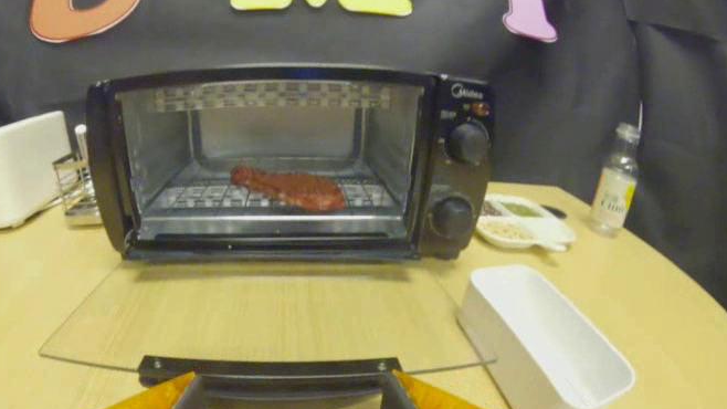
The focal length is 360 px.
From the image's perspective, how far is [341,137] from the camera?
478 millimetres

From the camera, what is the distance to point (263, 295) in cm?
26.8

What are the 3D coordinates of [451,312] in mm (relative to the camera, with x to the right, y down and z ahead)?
(75, 99, 276)

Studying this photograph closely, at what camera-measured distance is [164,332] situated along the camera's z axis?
0.687 feet

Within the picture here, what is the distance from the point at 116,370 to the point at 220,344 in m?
0.078

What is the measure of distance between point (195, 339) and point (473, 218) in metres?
0.259

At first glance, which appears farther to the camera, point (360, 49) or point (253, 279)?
point (360, 49)

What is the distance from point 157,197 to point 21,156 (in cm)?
27.7

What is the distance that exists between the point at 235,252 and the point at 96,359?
15.8 centimetres

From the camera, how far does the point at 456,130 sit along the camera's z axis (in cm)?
28.1

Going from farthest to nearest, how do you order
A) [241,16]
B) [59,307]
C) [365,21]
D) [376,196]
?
[365,21] > [241,16] > [376,196] > [59,307]

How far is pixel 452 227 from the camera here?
0.310 metres

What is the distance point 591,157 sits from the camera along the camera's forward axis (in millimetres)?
812

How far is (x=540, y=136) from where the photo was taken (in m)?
0.763

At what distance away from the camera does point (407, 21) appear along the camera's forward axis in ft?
2.040

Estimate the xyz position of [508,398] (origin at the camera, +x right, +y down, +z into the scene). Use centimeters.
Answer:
(10.0, 13.4, 17.9)

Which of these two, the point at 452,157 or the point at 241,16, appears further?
the point at 241,16
